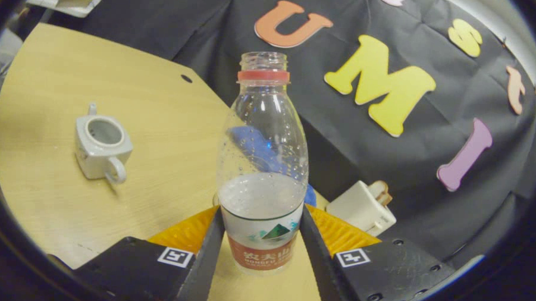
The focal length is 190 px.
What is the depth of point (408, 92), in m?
0.53
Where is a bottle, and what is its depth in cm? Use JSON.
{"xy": [262, 175], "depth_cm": 10.0}
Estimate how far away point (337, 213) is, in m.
0.46
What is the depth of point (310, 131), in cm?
63.9
